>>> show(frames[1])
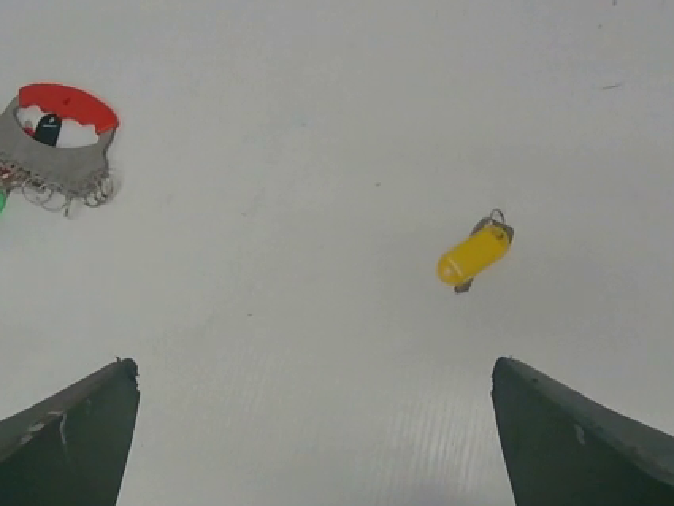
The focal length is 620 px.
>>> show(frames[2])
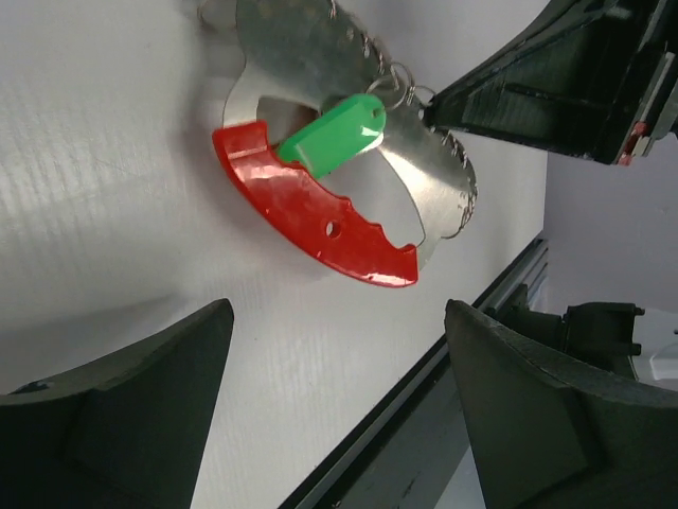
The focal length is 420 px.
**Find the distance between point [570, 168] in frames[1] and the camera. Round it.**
Roughly 38 cm.

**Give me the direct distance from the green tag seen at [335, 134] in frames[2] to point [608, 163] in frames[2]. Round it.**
The distance is about 13 cm.

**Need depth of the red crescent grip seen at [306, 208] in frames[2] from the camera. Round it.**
Roughly 16 cm.

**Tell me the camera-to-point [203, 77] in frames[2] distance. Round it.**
It's 15 cm away.

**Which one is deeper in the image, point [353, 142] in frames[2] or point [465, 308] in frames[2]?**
I'd go with point [353, 142] in frames[2].

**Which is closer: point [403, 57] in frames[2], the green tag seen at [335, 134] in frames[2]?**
The green tag seen at [335, 134] in frames[2] is nearer the lens.

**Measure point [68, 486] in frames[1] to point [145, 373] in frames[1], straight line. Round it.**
I'd say 33 cm.

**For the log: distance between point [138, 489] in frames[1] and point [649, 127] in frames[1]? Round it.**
The distance is about 39 cm.

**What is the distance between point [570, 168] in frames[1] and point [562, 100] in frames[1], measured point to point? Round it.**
About 5 cm apart.

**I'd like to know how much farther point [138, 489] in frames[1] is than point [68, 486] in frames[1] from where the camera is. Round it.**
Point [138, 489] in frames[1] sits 29 cm further back.

